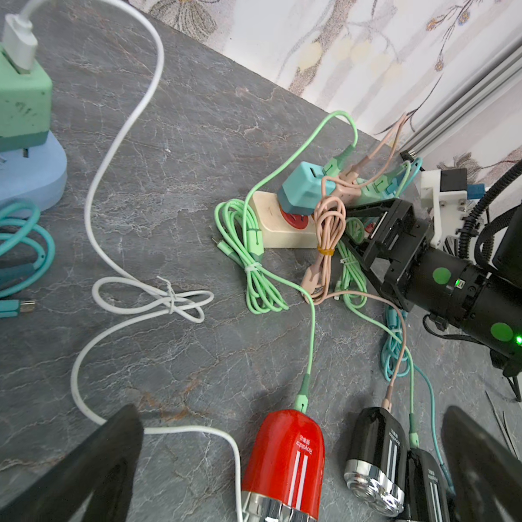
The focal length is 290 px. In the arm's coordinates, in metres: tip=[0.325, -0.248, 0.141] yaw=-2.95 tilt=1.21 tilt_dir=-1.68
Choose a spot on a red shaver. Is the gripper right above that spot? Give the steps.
Red shaver: pixel (287, 456)
Going straight down, the gripper lands at: (163, 453)
Error right in the image ≈ 0.067 m
Error up in the image ≈ 0.000 m
Image right, in the arm's axes = (cos(yaw), sin(yaw)) = (cos(-2.95), sin(-2.95)) = (-0.982, -0.190)
Image up, in the arm's axes = (-sin(yaw), cos(yaw)) = (0.190, -0.982)
Move = error right × image right + error up × image up = 0.067 × (-0.982, -0.190) + 0.000 × (0.190, -0.982) = (-0.066, -0.013) m
Goal = tip + move = (0.325, -0.248) + (-0.066, -0.013) = (0.259, -0.261) m
Distance to move = √((-0.066)² + (-0.013)²) = 0.067 m
Lined up (within 0.02 m)? 0.067 ≥ 0.02, so no
